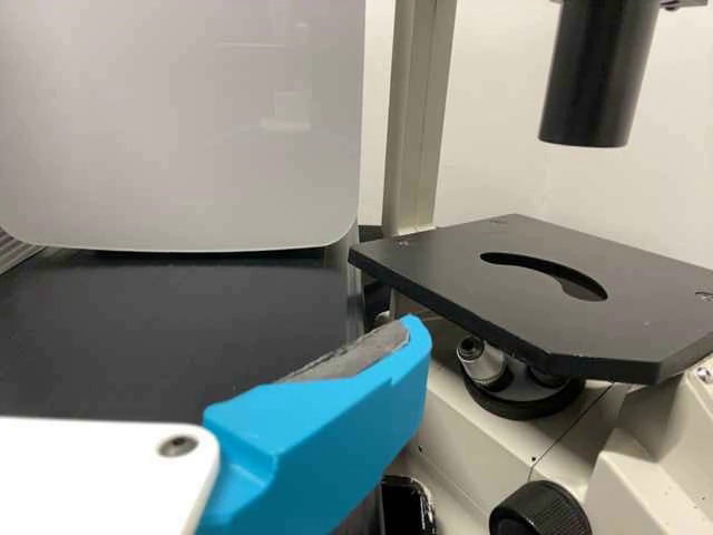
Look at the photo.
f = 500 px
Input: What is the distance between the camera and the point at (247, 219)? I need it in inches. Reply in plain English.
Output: The range from the camera to the point at (247, 219) is 20.6 in.
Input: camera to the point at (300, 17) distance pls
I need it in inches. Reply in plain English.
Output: From the lens, the point at (300, 17) is about 17.4 in away.
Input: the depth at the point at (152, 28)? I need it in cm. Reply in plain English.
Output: Looking through the camera, the point at (152, 28) is about 44.6 cm away.
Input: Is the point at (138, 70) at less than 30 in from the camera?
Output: Yes.
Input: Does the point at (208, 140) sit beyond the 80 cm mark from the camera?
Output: No.
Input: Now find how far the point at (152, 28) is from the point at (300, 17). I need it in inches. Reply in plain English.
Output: Straight-line distance, the point at (300, 17) to the point at (152, 28): 5.2 in.
